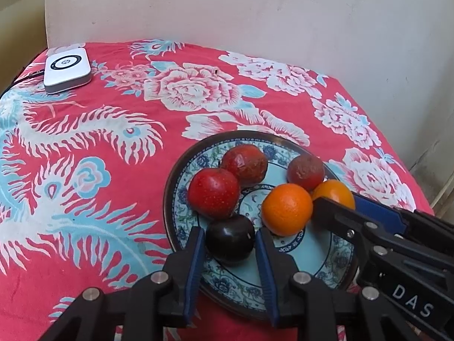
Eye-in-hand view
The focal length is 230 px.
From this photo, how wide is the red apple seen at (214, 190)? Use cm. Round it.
My estimate is 3 cm.
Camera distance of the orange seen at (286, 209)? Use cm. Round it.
The camera is 13 cm from the orange seen at (286, 209).
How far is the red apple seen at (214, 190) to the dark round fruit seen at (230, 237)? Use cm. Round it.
About 3 cm apart.
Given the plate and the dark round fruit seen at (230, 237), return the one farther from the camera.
The plate, by depth.
